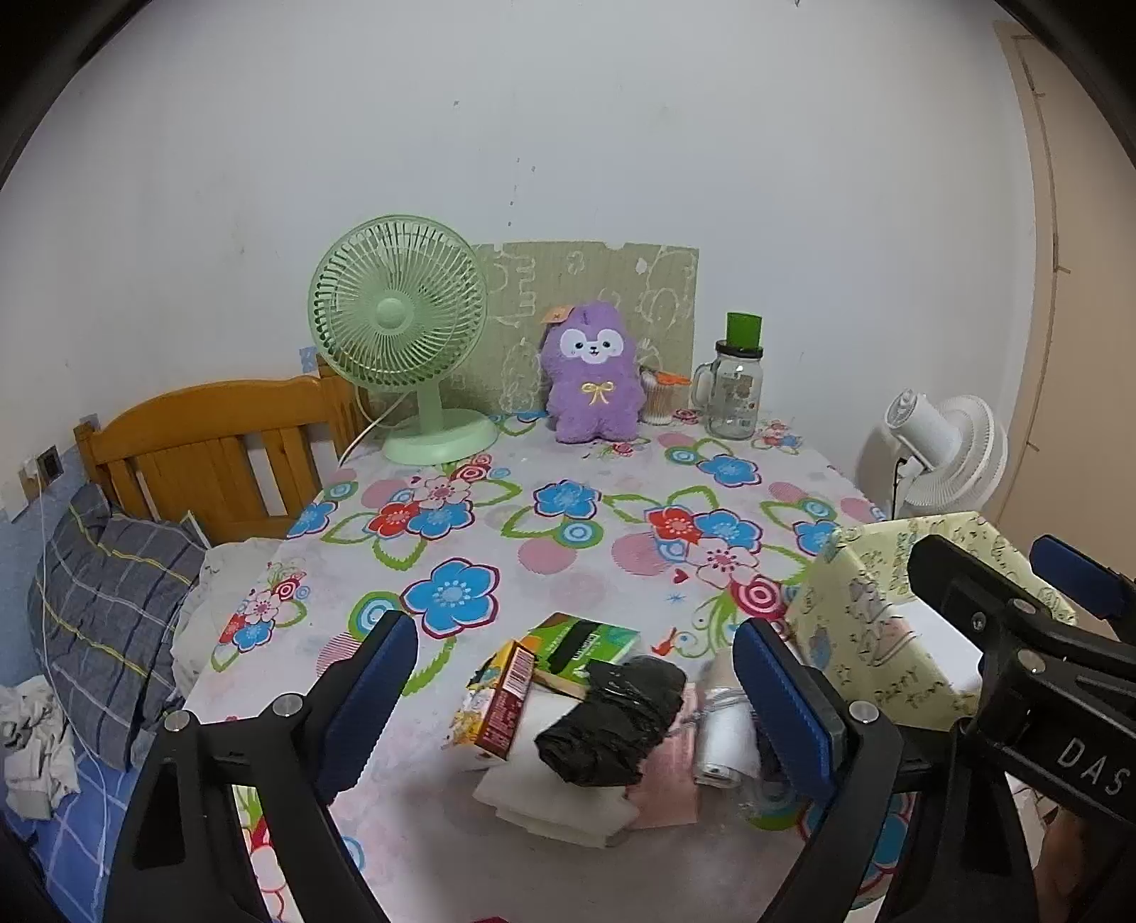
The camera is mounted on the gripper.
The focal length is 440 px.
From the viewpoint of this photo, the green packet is 27.0 cm away.
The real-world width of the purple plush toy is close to 12.3 cm.
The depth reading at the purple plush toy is 58.9 cm.
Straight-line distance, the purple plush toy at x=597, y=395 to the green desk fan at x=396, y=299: 29.6 cm.
